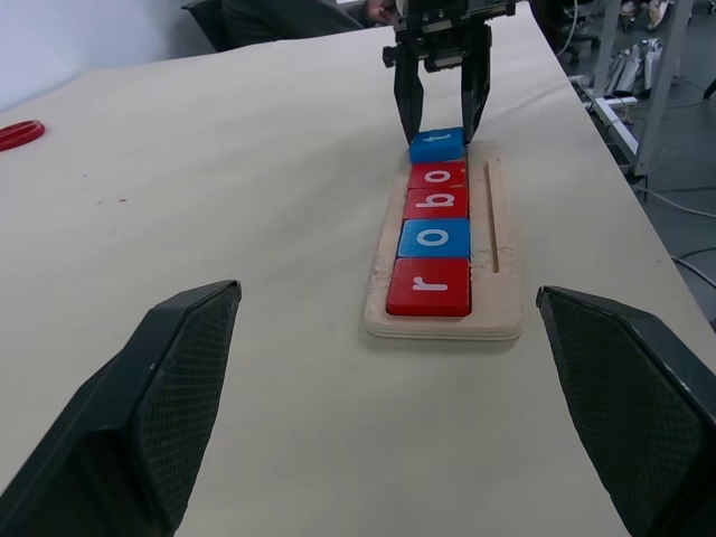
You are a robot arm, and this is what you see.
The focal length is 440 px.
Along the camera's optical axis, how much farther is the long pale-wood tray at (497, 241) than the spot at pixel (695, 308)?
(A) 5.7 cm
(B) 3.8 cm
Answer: (B)
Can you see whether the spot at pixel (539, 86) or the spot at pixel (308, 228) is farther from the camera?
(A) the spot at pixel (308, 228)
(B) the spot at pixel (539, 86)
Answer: (B)
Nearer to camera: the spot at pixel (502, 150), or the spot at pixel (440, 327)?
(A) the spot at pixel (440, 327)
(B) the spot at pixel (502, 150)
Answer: (A)
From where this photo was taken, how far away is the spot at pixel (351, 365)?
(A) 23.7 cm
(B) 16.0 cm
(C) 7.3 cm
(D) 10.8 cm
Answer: (B)
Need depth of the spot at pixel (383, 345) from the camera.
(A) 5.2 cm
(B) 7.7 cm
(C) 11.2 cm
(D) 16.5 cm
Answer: (D)
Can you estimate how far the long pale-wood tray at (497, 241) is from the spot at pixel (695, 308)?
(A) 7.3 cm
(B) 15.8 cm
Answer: (A)
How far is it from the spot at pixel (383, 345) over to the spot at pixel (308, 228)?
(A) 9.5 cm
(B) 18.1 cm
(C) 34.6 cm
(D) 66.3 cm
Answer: (A)
